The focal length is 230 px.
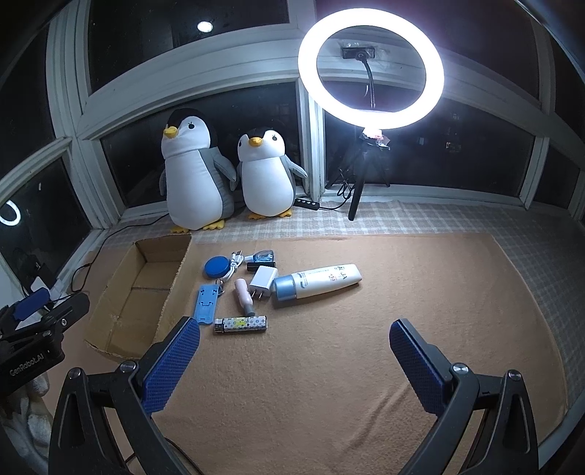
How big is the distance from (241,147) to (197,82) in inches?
7.75

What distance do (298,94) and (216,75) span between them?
0.191 metres

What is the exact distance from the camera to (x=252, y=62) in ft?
1.099

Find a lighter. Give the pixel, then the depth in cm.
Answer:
(241, 324), 32.0 cm

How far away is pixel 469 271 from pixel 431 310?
15.6 cm

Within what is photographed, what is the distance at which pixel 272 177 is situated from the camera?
0.468 metres

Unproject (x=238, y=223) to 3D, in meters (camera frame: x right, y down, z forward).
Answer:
(-0.136, -0.075, 0.539)

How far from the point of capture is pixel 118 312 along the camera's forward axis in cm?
33.9

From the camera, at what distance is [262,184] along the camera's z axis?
18.64 inches

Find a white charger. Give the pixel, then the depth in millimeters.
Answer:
[263,280], 369 millimeters

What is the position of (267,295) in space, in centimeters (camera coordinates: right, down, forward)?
(-4.3, 6.7, 36.5)

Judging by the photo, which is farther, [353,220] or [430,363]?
[353,220]

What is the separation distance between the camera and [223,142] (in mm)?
521

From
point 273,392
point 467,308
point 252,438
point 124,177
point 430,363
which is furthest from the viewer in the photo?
point 124,177

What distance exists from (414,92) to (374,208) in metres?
0.319

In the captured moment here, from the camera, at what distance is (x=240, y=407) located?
0.237 meters

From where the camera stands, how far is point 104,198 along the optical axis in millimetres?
552

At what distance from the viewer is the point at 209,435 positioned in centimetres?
20.3

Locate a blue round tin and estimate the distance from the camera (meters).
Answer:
[216,266], 0.414 meters

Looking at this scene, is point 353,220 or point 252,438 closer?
point 252,438

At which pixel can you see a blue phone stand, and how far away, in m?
(207, 301), 0.358 m

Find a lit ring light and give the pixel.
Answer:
(371, 69)

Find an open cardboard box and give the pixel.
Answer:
(172, 281)
